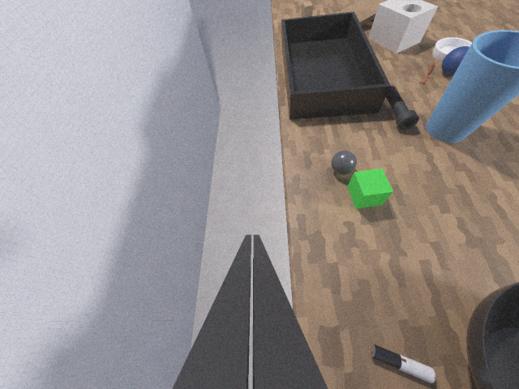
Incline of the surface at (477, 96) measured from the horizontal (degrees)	84°
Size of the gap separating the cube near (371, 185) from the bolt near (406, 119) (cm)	10 centimeters
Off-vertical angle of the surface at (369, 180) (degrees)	90°
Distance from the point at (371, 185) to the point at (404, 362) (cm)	15 centimeters
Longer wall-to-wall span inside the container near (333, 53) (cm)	21 centimeters
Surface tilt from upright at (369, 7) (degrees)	78°
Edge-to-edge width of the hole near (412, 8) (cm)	3 centimeters
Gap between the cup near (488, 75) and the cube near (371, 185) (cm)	11 centimeters
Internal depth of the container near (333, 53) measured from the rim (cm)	4 centimeters
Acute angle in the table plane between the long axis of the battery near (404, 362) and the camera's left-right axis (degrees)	21°
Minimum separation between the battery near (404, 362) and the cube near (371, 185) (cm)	13 centimeters
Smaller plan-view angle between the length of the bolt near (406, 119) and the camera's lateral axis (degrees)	86°
